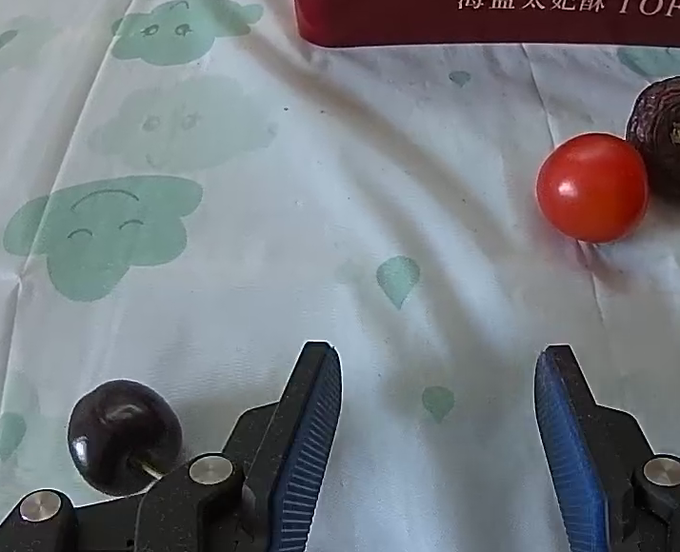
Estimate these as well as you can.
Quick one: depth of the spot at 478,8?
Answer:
190 mm
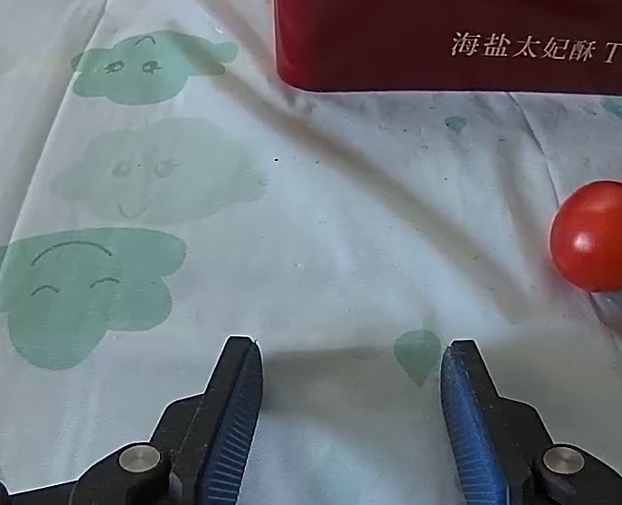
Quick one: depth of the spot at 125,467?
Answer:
77 mm
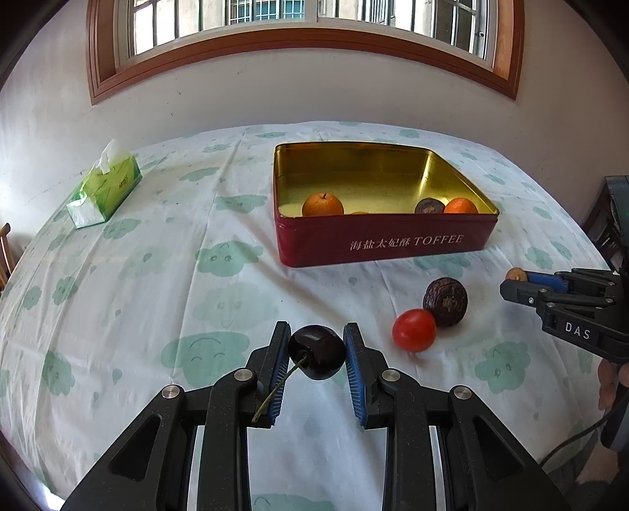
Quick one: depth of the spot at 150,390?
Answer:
126 mm
